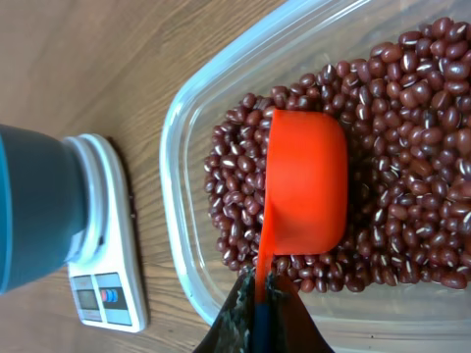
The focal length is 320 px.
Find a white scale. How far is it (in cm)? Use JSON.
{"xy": [103, 268], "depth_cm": 33.5}
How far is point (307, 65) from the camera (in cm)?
13.1
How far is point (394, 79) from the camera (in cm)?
11.6
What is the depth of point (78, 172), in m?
0.313
